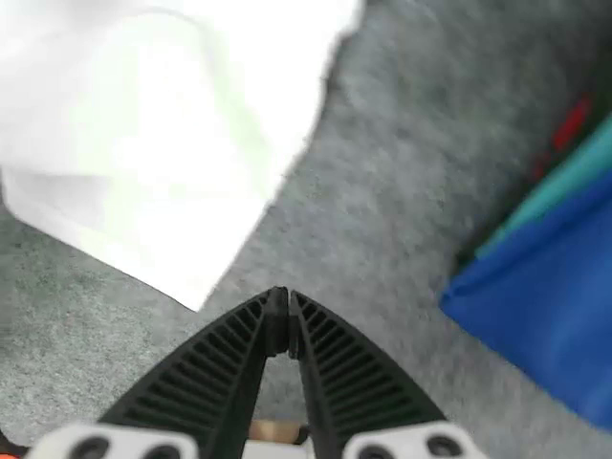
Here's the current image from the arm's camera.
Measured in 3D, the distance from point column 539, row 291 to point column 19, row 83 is 248mm.
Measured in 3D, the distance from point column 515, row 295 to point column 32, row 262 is 243mm.
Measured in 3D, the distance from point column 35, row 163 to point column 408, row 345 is 220mm.
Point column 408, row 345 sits 250mm from the camera.
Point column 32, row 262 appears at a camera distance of 234mm.
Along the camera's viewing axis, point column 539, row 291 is 176mm out.
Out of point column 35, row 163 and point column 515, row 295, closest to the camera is point column 515, row 295.
